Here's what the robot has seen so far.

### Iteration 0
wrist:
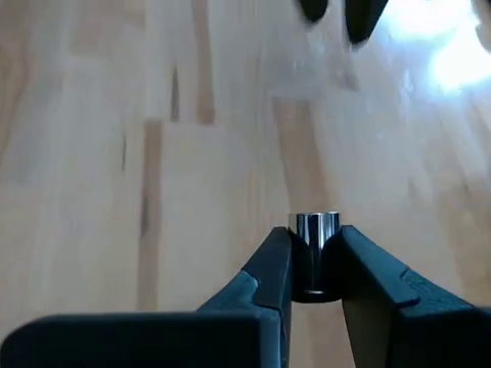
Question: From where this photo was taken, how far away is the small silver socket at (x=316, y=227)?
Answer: 0.094 m.

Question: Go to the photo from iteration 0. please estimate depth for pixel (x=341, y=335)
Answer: The camera is 0.182 m from pixel (x=341, y=335).


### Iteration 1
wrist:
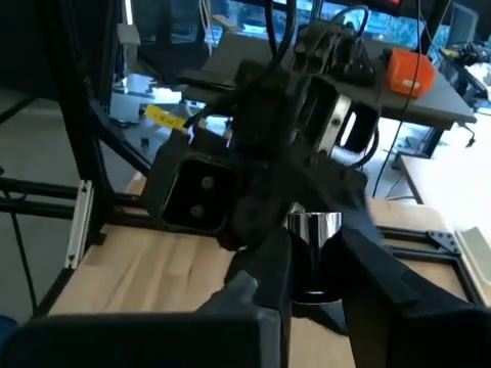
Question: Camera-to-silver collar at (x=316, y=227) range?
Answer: I'd estimate 0.095 m.

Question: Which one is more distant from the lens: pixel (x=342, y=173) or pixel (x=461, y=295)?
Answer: That's pixel (x=461, y=295).

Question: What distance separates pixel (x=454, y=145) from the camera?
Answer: The depth is 2.473 m.

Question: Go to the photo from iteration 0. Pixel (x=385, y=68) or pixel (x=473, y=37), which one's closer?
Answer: Pixel (x=385, y=68), by the look of it.


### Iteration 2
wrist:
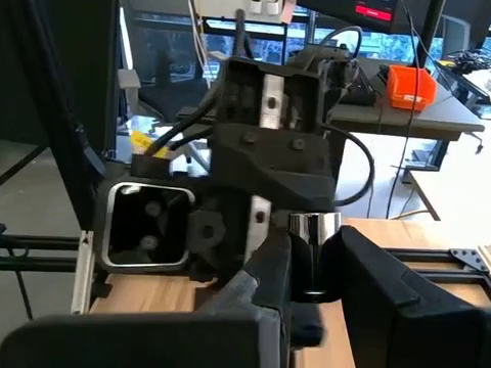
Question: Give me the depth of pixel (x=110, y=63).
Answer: 2.238 m or so.

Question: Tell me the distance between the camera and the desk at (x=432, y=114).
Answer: 0.816 m or so.

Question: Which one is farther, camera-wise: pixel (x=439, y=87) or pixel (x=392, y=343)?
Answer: That would be pixel (x=439, y=87).

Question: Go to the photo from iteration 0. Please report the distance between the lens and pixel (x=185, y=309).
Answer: 0.166 m or so.

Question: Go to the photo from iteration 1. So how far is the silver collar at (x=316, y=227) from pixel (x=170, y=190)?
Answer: Around 0.117 m.

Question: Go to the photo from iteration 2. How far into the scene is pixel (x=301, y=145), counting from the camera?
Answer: Around 0.160 m.

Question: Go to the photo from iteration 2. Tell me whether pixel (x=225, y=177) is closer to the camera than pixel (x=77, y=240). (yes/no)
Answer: Yes

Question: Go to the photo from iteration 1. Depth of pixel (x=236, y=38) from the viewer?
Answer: 1.267 m, roughly.

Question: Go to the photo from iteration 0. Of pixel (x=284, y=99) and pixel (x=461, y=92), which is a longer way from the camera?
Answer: Farther: pixel (x=461, y=92)

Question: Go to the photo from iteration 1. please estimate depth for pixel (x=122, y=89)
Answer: It's 2.581 m away.

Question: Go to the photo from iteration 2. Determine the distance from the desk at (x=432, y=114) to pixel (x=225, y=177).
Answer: They're about 0.850 m apart.

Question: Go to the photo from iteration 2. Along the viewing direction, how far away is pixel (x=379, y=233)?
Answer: Looks like 0.717 m.

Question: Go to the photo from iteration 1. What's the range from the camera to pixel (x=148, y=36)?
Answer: Around 2.286 m.

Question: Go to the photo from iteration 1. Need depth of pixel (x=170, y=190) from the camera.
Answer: Pixel (x=170, y=190) sits about 0.194 m away.

